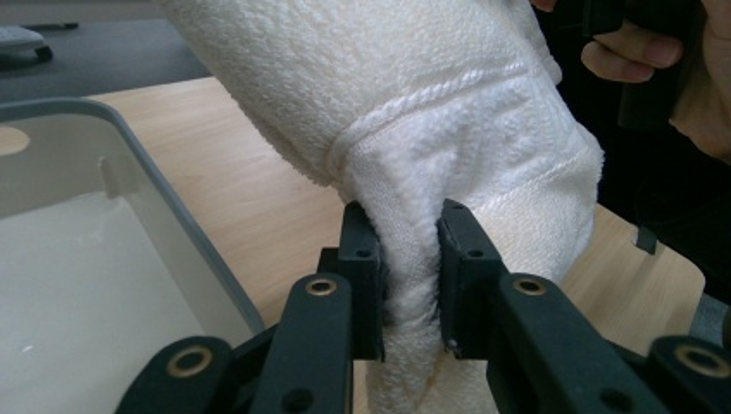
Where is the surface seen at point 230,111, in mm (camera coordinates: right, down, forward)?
(-168, -119, 463)

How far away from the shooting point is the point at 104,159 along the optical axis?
300 mm

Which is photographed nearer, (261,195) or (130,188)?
(130,188)

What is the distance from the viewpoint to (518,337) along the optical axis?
0.061m

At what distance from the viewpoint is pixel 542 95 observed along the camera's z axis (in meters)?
0.126

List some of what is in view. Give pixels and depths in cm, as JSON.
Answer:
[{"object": "towel", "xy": [431, 130], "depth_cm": 9.1}]

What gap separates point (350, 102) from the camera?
0.274 ft

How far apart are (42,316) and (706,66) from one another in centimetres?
40.8

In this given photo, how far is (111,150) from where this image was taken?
29.4cm

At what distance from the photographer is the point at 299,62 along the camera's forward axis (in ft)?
0.265

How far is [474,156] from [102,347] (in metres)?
0.260

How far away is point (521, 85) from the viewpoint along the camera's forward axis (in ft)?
0.377

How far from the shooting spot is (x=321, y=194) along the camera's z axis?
387 millimetres

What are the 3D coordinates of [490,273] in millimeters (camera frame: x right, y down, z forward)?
(25, 13, 76)

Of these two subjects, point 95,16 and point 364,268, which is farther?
point 95,16

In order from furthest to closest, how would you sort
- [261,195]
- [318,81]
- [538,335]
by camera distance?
[261,195] > [318,81] > [538,335]

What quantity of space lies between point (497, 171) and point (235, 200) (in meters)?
0.291

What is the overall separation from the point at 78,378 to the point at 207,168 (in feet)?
0.698
